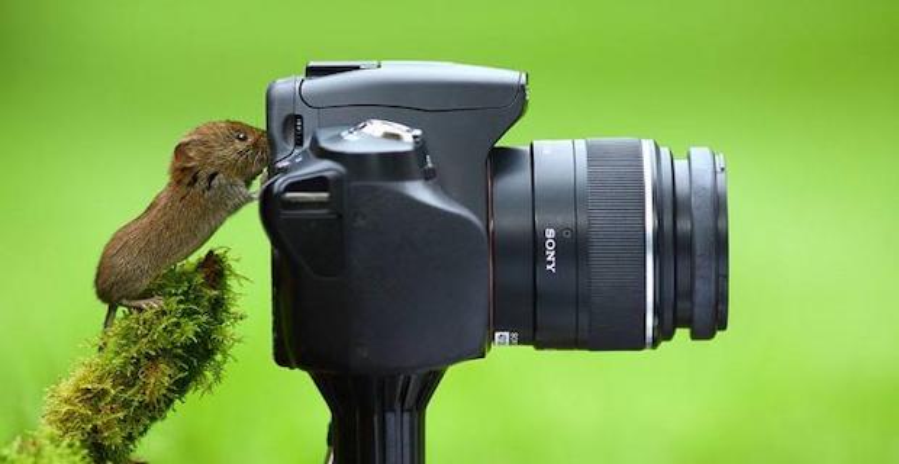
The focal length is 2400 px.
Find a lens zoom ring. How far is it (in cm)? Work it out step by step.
Position in the image: (616, 244)
Edges: (614, 139), (618, 348)
Apparent span = √((618 - 614)² + (348 - 139)²) = 209 px
Physical span ≈ 6.9 cm
Depth = focal length · physical span / apparent span = 2400 · 6.9 / 209 = 79.2 cm
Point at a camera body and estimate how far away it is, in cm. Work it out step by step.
Position in the image: (383, 213)
Edges: (363, 373), (403, 63)
Apparent span = √((403 - 363)² + (373 - 63)²) = 313 px
Physical span ≈ 9.8 cm
Depth = focal length · physical span / apparent span = 2400 · 9.8 / 313 = 75.1 cm
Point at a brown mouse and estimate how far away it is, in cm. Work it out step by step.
Position in the image: (181, 212)
Edges: (103, 325), (253, 128)
Apparent span = √((253 - 103)² + (325 - 128)²) = 248 px
Physical span ≈ 8.7 cm
Depth = focal length · physical span / apparent span = 2400 · 8.7 / 248 = 84.2 cm
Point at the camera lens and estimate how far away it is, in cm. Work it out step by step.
Position in the image: (606, 244)
Edges: (493, 244), (725, 244)
Apparent span = 725 - 493 = 232 px
Physical span ≈ 7.7 cm
Depth = focal length · physical span / apparent span = 2400 · 7.7 / 232 = 79.7 cm
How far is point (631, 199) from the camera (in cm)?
79.7
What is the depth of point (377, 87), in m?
0.78
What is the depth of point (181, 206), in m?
0.85
